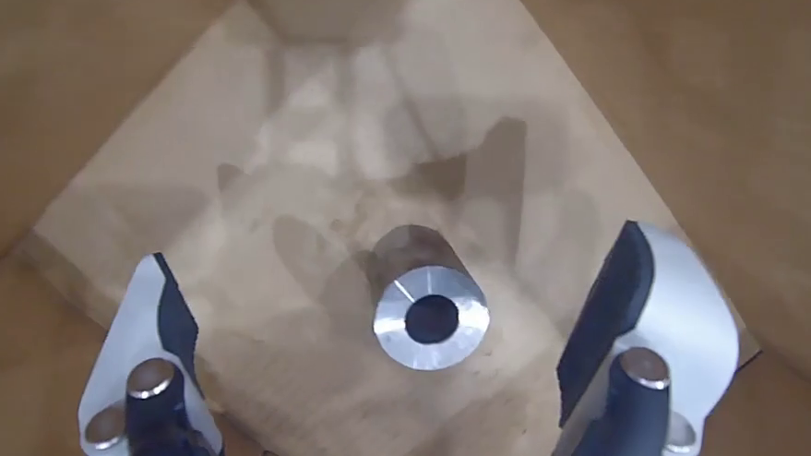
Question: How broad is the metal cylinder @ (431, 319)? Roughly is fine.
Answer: 4 centimeters

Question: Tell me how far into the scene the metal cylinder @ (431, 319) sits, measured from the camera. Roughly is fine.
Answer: 16 centimeters

